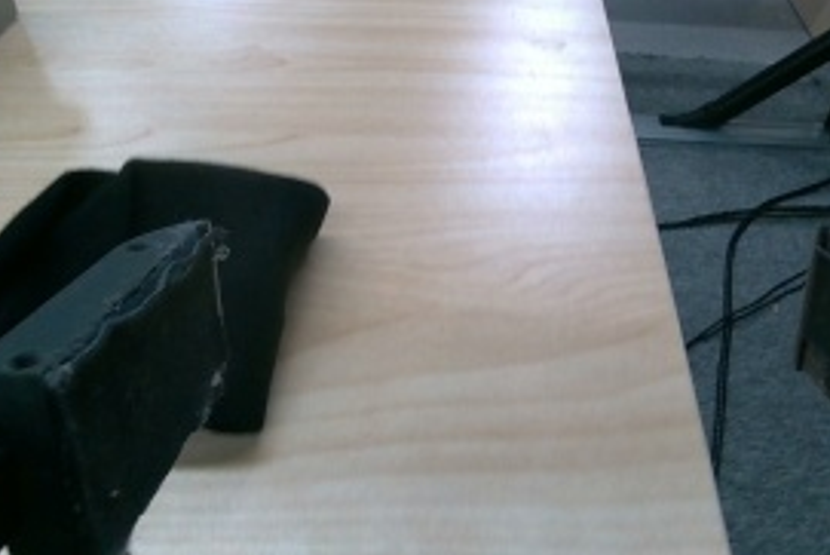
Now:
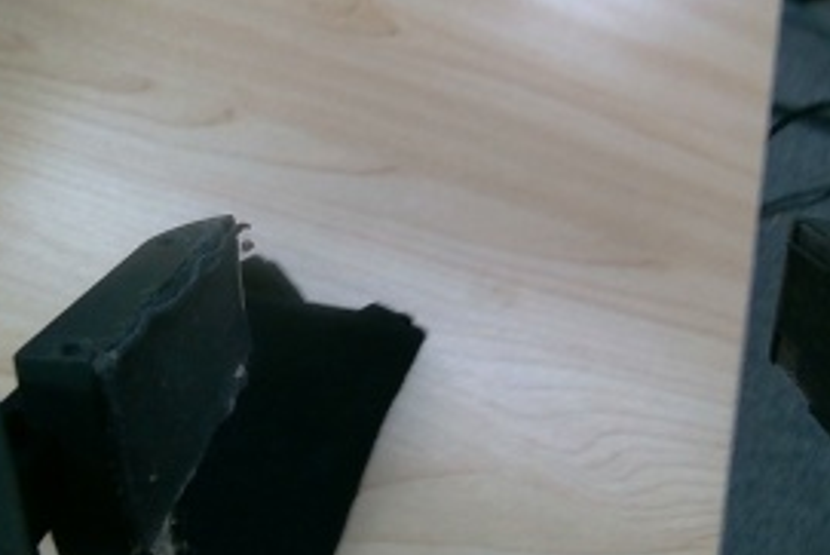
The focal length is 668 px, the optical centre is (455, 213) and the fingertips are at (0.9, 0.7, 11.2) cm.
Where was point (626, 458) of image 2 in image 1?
[560, 279]
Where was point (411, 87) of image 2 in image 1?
[303, 89]
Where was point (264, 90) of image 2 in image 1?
[177, 114]
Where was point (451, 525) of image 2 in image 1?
[393, 362]
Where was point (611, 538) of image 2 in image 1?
[563, 342]
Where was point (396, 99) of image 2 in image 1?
[291, 97]
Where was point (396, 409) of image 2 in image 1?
[321, 284]
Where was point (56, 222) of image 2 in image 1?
out of view
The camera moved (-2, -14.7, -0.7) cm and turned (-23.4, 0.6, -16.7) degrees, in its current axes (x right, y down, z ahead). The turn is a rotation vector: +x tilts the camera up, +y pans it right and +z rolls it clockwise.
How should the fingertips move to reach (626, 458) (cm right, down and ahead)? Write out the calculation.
In image 1: (560, 279)
Lens distortion: small
Corrected for the turn = (560, 279) rotated by (23.4, -0.6, 16.7) degrees = (573, 32)
Disparity in y = 32 - 458 = -426 px
Pixels from centre = 32 - 213 = -181 px
Depth = (focal length · move down - pixels from centre · move ahead) / disparity = (668 · (-14.7) - (-181) · (-0.7)) / (-426) = (-9819.6 - 126.7) / (-426) = -9946.3 / (-426) = 23.3 cm
Right of the camera = (x - centre x) · depth / focal length = (626 - 455) · 23.3 / 668 = 6.0 cm
Down from the camera = (y - centre y) · depth / focal length = (458 - 213) · 23.3 / 668 = 8.5 cm
Offset = (right, down, depth) - fingertips = (6.0, 8.5, 23.3) - (0.9, 0.7, 11.2) = (5.1, 7.8, 12.1) cm
Between the fingers? no
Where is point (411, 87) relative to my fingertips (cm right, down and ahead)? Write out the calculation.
In image 1: (303, 89)
Lens distortion: small
Corrected for the turn = (303, 89) rotated by (23.4, -0.6, 16.7) degrees = (360, -285)
Disparity in y = -285 - 87 = -372 px
Pixels from centre = -285 - 213 = -498 px
Depth = (focal length · move down - pixels from centre · move ahead) / disparity = (668 · (-14.7) - (-498) · (-0.7)) / (-372) = (-9819.6 - 348.6) / (-372) = -10168.2 / (-372) = 27.3 cm
Right of the camera = (x - centre x) · depth / focal length = (411 - 455) · 27.3 / 668 = -1.8 cm
Down from the camera = (y - centre y) · depth / focal length = (87 - 213) · 27.3 / 668 = -5.1 cm
Offset = (right, down, depth) - fingertips = (-1.8, -5.1, 27.3) - (0.9, 0.7, 11.2) = (-2.7, -5.8, 16.1) cm
Between the fingers? no
